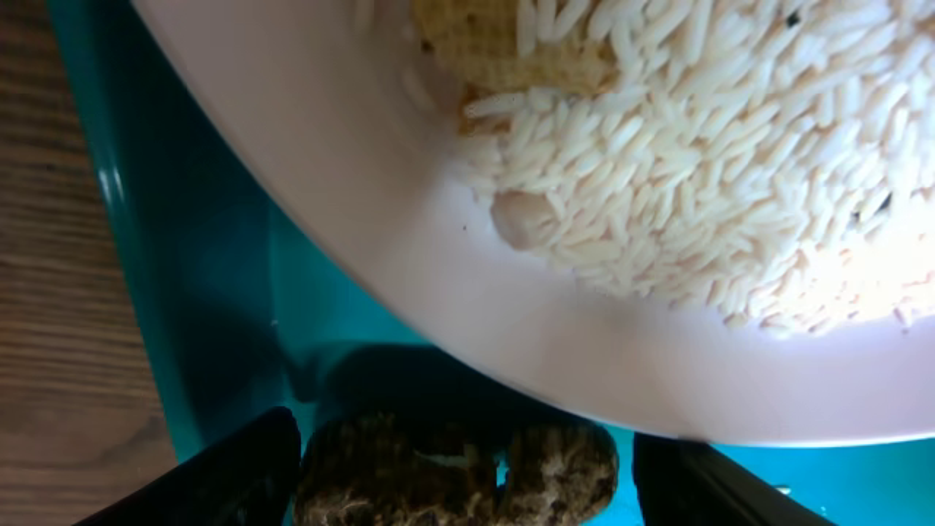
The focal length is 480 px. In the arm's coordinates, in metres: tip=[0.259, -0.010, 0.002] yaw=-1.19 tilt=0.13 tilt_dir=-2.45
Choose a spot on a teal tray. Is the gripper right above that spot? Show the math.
Teal tray: at (268, 335)
Where the gripper would land: (464, 432)
Offset right in the image ≈ -0.038 m
Offset up in the image ≈ 0.018 m
Image right, in the arm's axes = (cos(yaw), sin(yaw)) = (cos(-1.19), sin(-1.19)) = (0.372, -0.928)
Image up, in the arm's axes = (-sin(yaw), cos(yaw)) = (0.928, 0.372)
Move = offset right × image right + offset up × image up = -0.038 × (0.372, -0.928) + 0.018 × (0.928, 0.372) = (0.003, 0.042) m
Target = tip + move = (0.259, -0.010) + (0.003, 0.042) = (0.262, 0.032) m
Distance to move = √(0.003² + 0.042²) = 0.042 m
Lined up (within 0.02 m)? 0.042 ≥ 0.02, so no
